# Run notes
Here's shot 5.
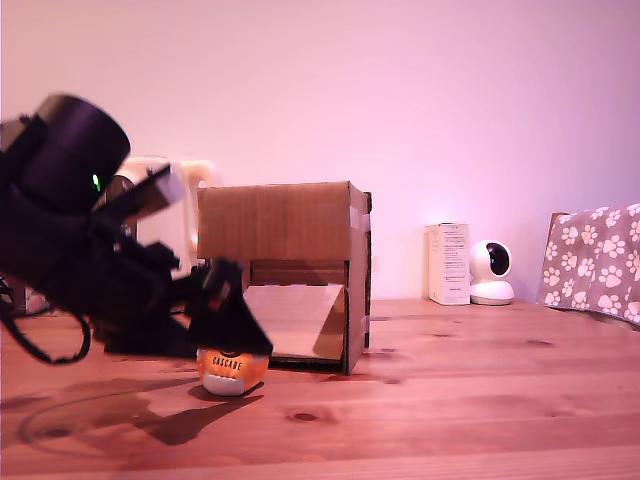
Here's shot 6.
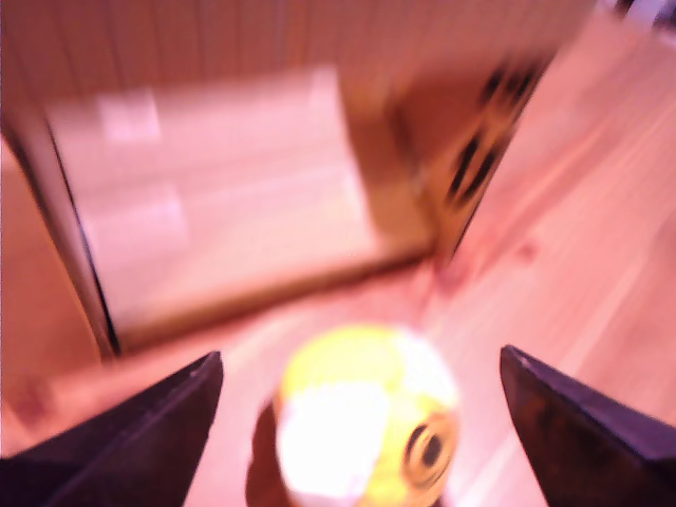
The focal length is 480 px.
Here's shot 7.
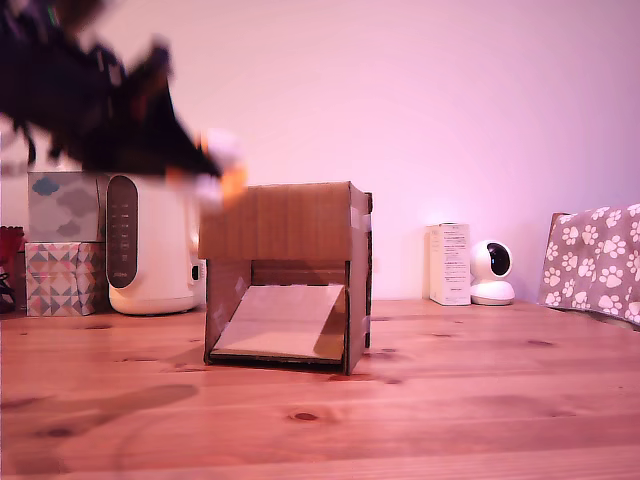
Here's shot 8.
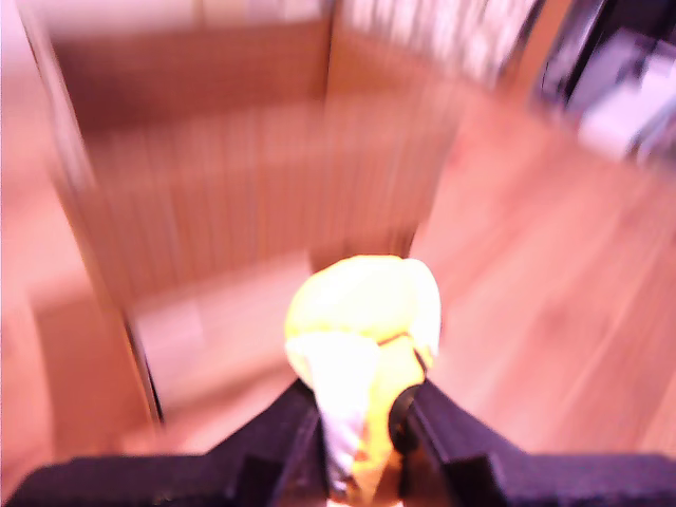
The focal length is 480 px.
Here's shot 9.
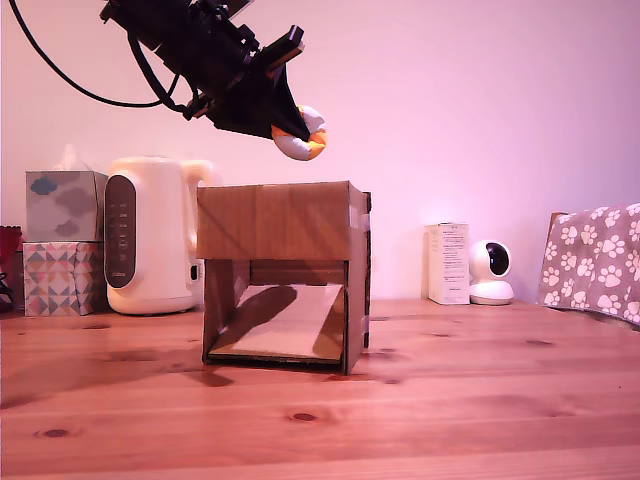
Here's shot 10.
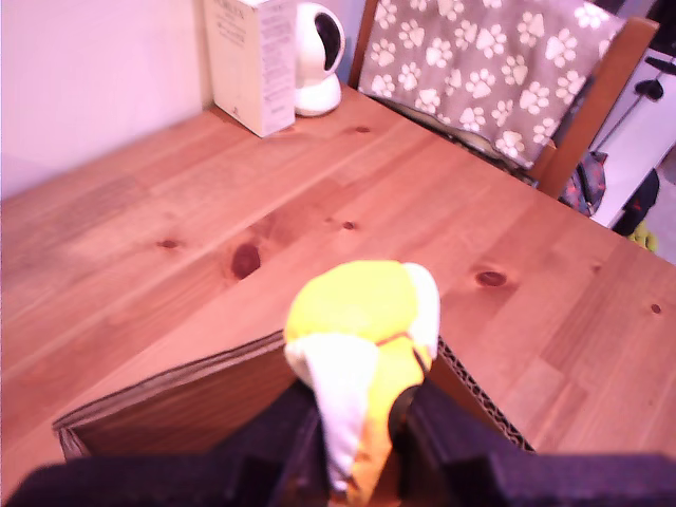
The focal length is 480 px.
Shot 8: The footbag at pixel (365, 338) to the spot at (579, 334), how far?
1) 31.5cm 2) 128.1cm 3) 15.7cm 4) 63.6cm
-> 1)
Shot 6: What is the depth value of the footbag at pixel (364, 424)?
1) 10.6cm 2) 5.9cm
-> 1)
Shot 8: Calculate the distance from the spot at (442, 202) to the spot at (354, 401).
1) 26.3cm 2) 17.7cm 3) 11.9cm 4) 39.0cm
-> 4)
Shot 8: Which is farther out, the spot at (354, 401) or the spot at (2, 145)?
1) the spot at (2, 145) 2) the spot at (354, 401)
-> 1)
